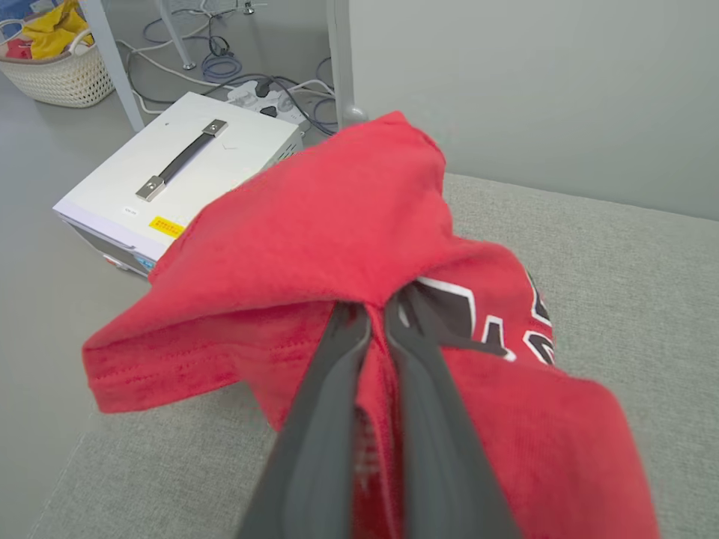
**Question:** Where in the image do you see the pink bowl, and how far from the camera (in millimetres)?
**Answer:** not in frame

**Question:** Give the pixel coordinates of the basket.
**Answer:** x=64, y=78

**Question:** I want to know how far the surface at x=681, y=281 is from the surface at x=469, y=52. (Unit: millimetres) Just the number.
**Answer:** 335

